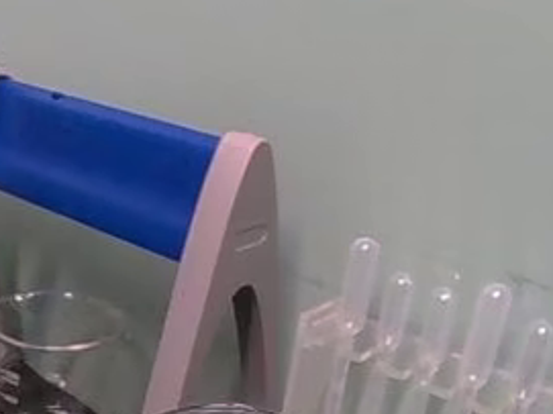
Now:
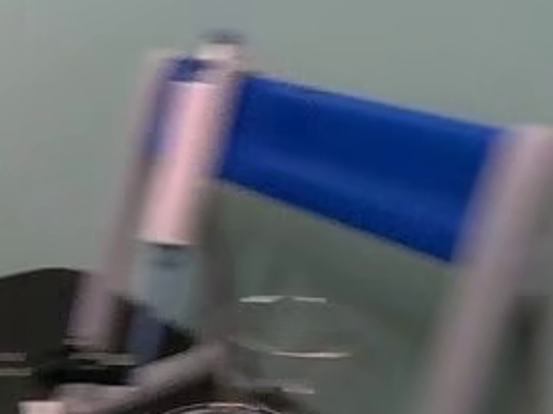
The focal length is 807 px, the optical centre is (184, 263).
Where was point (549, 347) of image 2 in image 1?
[266, 334]
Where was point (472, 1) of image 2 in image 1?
[206, 20]
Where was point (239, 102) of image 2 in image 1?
out of view
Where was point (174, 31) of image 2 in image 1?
out of view
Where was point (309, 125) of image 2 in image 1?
[53, 129]
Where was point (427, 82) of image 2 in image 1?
[171, 93]
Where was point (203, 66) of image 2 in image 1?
out of view
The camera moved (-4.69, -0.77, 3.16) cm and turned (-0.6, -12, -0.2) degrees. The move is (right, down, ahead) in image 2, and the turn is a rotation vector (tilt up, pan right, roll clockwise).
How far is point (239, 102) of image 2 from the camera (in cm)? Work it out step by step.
Same point in image 1: out of view, so can't triangulate
Estimated depth: about 50.0 cm
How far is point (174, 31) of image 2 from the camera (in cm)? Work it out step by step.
Same point in image 1: out of view, so can't triangulate
Estimated depth: about 69.0 cm
